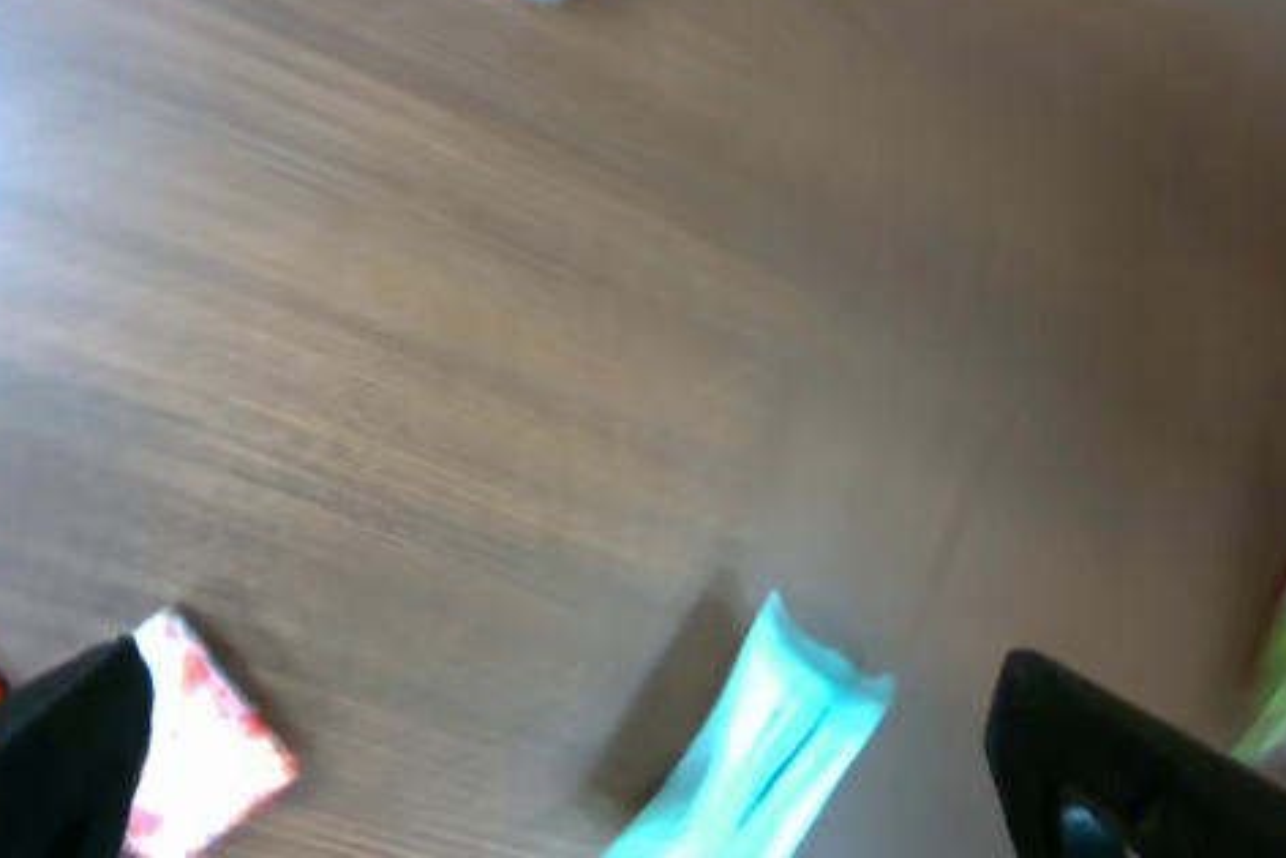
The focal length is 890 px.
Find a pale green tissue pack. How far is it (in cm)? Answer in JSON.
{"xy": [799, 712], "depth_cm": 36.9}
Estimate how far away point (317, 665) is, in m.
0.34
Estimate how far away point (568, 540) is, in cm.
37.4
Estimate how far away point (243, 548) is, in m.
0.34
